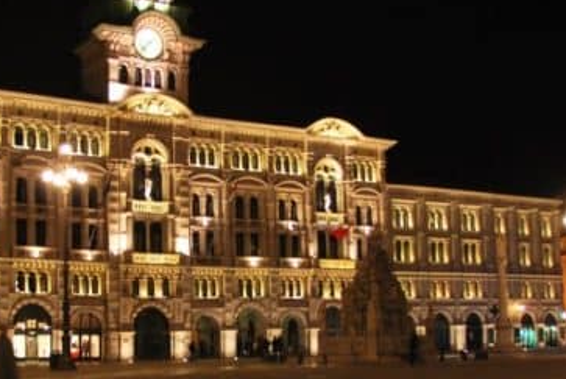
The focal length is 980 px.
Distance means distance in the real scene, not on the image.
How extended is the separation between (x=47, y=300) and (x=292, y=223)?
20.7m

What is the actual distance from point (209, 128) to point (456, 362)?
26.6 metres

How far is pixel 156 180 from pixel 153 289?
25.2 ft

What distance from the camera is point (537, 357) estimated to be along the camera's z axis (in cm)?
5824

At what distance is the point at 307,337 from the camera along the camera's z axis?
72572 mm

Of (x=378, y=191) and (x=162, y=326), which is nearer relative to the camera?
(x=162, y=326)

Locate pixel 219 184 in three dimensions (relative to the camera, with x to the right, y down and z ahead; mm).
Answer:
(-4604, -332, 70240)

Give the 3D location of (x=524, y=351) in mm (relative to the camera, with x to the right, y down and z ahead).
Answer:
(18136, 12253, 74862)

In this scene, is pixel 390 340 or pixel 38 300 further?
pixel 38 300

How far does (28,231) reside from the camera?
2429 inches

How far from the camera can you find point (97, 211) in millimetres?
64870

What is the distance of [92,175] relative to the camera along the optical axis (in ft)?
211

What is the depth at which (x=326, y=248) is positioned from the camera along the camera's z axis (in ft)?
248

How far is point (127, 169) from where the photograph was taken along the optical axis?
65417 mm

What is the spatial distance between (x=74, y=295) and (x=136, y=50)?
59.5 feet

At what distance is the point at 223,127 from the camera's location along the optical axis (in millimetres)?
70868

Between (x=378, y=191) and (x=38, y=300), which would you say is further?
(x=378, y=191)

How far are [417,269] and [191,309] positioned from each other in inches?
874

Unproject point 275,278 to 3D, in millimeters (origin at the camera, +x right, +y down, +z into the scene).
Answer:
(-590, 6534, 71924)

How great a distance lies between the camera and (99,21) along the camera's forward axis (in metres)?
70.1

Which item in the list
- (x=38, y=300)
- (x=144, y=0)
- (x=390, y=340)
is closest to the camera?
(x=390, y=340)

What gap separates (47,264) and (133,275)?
6.04 meters

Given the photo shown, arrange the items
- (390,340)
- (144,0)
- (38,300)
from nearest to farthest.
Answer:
1. (390,340)
2. (38,300)
3. (144,0)
